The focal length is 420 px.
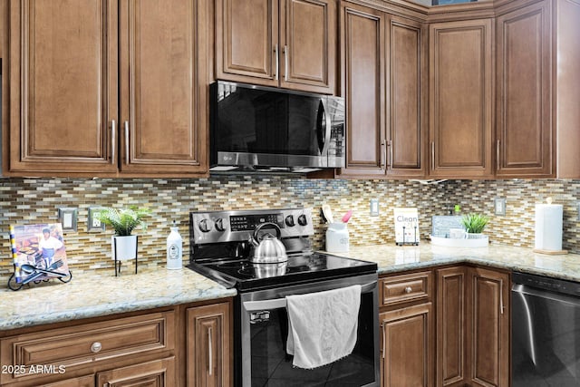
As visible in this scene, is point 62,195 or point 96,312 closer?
point 96,312

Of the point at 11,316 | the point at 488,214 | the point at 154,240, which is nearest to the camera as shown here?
the point at 11,316

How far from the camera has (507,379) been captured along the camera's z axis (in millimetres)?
2250

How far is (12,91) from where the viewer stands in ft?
5.31

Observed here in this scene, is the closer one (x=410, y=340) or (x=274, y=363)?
(x=274, y=363)

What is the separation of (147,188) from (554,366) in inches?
86.4

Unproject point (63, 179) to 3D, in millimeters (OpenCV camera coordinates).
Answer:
(-1059, -64, 1979)

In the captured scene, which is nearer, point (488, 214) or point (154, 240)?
point (154, 240)

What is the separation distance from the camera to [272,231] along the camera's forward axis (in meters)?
2.46

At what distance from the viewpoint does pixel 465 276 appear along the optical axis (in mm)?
2469

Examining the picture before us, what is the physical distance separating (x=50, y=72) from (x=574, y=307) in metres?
2.49

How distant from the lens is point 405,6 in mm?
2641

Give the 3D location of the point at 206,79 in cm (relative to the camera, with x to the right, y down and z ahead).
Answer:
(-40, -55, 203)

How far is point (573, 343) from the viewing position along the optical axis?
77.4 inches

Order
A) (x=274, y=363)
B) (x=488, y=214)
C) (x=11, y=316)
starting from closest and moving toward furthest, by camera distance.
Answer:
(x=11, y=316) < (x=274, y=363) < (x=488, y=214)

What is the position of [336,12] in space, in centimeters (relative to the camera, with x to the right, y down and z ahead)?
(27, -104, 243)

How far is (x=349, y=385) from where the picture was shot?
2.02m

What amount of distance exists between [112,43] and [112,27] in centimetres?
7

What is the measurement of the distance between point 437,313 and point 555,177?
100 cm

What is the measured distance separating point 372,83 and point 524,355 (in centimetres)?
169

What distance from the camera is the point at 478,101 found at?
2654 millimetres

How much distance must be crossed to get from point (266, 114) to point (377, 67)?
0.86m

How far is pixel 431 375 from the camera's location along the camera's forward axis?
239 centimetres
